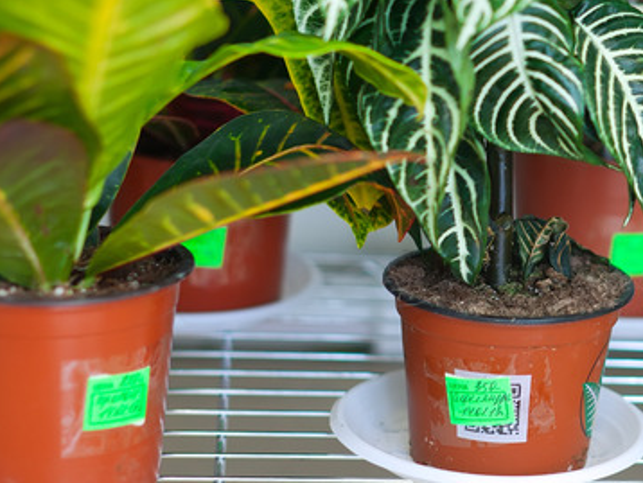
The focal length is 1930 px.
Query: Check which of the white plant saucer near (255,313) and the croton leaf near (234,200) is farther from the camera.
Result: The white plant saucer.
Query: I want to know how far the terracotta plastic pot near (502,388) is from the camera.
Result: 89.9 centimeters.
